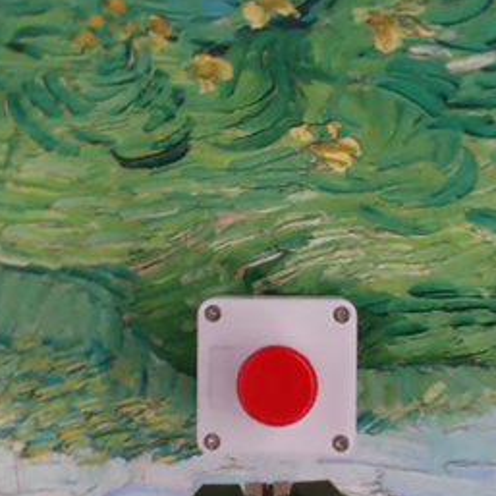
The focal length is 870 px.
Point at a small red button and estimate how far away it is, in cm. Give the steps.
Pixel: (278, 385)
Endpoints: (238, 385), (317, 385)
Size in pixels = 317 - 238 = 79 px
True size ≈ 3.4 cm
Depth = focal length * true size / size in pixels = 870 * 3.4 / 79 = 37.4 cm
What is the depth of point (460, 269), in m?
0.459
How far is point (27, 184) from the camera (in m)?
0.463
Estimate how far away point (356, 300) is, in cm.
46.1
